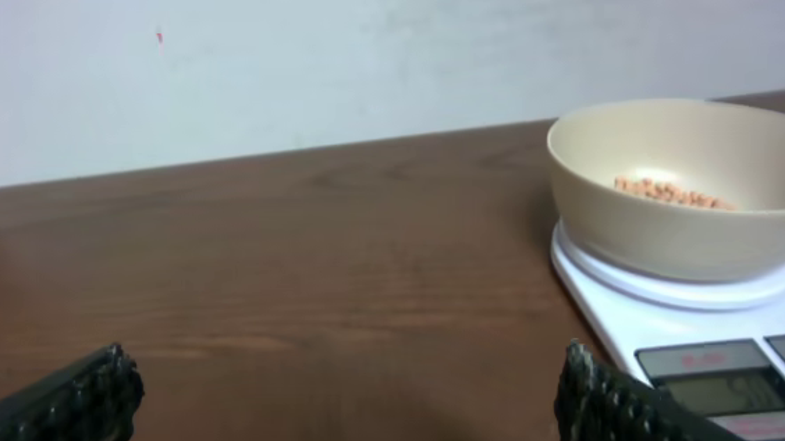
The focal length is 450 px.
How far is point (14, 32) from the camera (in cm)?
52.5
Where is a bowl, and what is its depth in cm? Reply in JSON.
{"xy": [707, 146], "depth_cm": 33.3}
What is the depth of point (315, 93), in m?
0.58
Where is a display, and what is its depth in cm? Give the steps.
Position in the image: (732, 393)
Opposite edges: (723, 375), (726, 414)
Span in pixels = √((726 − 723)² + (414 − 375)²) = 39 px
Actual span ≈ 2.0 cm
Distance = focal length × actual span / span in pixels = 450 × 2.0 / 39 = 23.1 cm
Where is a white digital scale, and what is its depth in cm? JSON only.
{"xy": [696, 337], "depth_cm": 25.5}
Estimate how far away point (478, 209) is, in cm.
43.5
